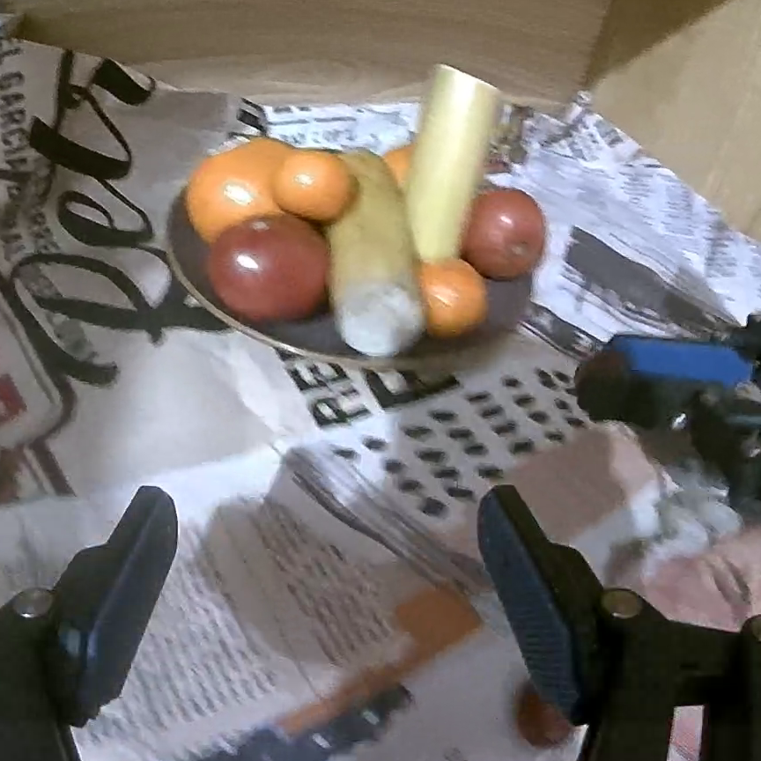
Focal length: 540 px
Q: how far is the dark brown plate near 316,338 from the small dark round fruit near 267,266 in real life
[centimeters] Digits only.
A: 3.6
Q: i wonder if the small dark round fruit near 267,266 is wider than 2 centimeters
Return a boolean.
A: True
